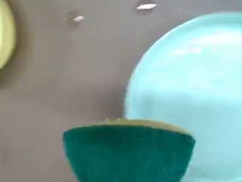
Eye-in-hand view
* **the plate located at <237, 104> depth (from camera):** 273 mm
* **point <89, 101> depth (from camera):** 303 mm
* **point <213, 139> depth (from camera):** 280 mm
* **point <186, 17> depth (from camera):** 277 mm
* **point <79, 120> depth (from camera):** 307 mm
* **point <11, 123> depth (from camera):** 321 mm
